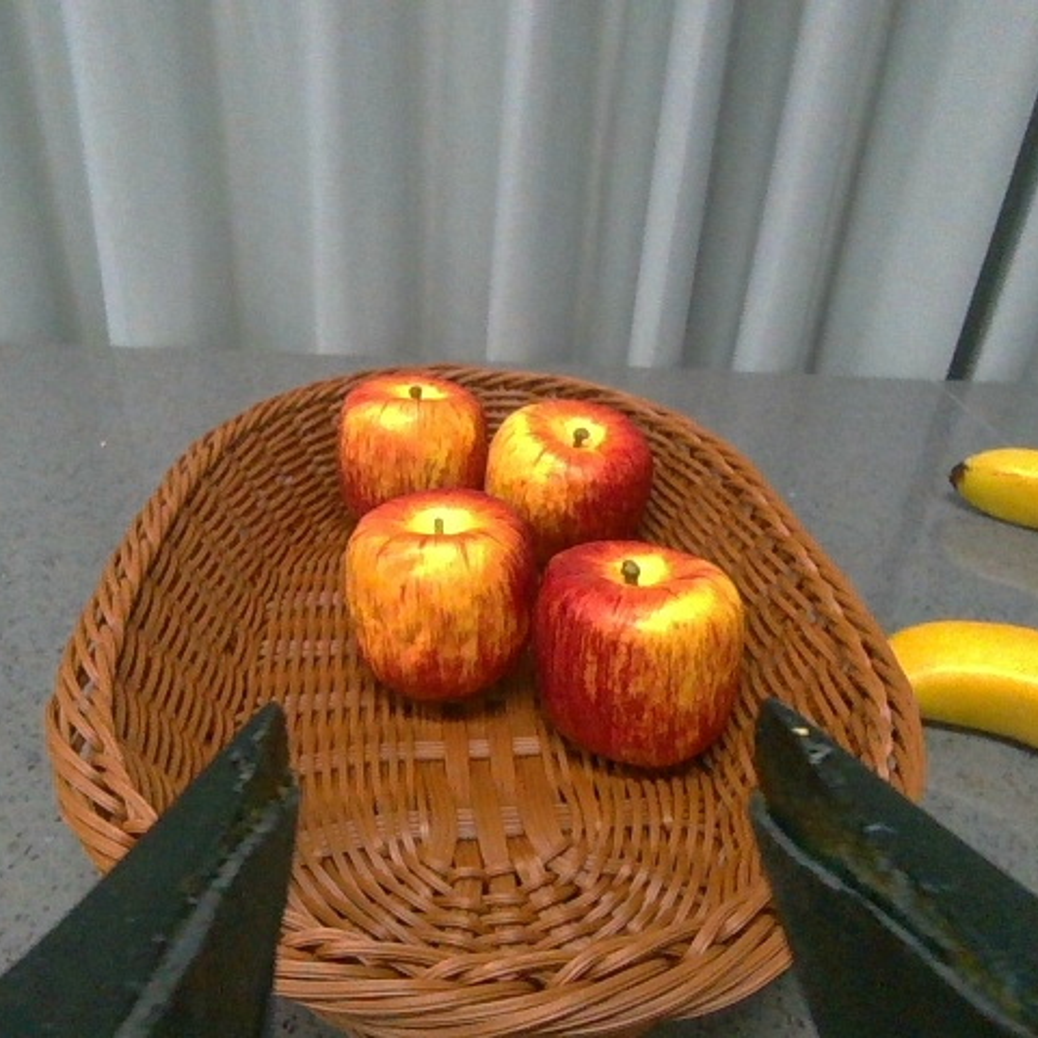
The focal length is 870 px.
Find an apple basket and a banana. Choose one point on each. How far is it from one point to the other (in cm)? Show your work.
Apple basket: at (496, 881), depth: about 23.9 cm
Banana: at (1028, 686), depth: about 29.4 cm
Difference across the image: about 19.3 cm
Depth difference = 29.4 - 23.9 = 5.5 cm
Distance = sqrt(difference across the image^2 + depth difference^2) = sqrt(19.3^2 + 5.5^2) = 20.1 cm
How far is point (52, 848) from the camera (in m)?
0.26
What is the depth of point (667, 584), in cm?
26.2
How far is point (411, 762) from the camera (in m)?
0.28
